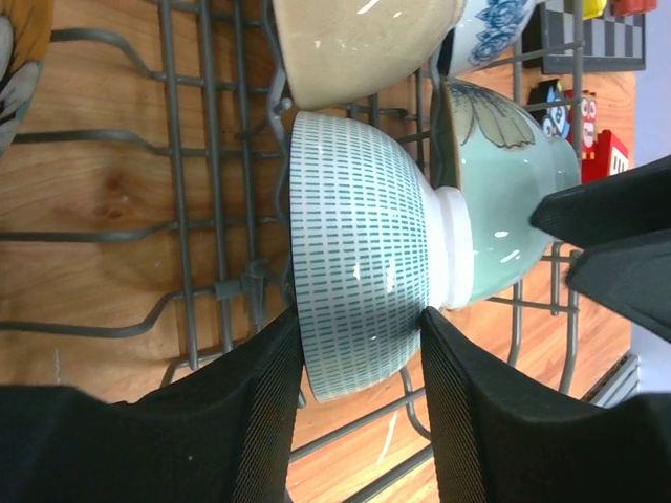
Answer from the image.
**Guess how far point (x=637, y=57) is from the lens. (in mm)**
536 mm

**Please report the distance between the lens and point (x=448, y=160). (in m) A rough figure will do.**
0.18 m

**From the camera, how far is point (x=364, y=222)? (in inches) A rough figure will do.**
5 in

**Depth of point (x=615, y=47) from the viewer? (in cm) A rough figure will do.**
48 cm

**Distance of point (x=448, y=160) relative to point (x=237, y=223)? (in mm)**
97 mm

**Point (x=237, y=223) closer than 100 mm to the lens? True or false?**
false

